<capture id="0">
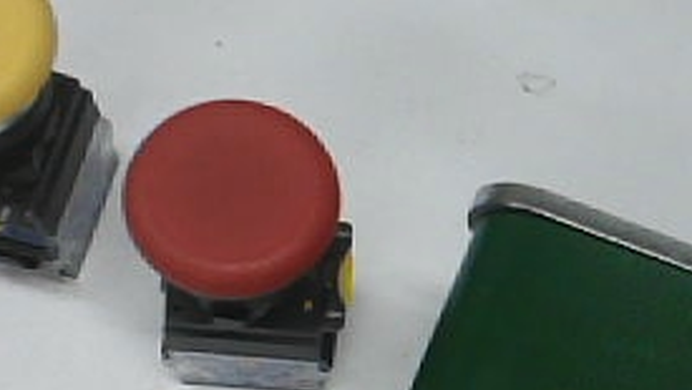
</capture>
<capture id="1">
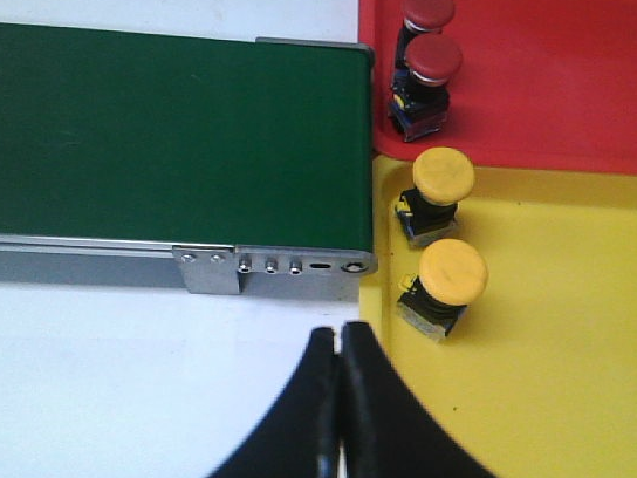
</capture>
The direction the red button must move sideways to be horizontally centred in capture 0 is right.
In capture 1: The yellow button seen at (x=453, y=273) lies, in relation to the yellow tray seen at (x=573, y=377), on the left side of it in the image.
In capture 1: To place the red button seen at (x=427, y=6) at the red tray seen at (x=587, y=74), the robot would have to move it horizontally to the right in the image.
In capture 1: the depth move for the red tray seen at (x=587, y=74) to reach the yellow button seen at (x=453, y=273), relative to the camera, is closer
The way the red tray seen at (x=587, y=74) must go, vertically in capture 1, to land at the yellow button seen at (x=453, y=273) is down.
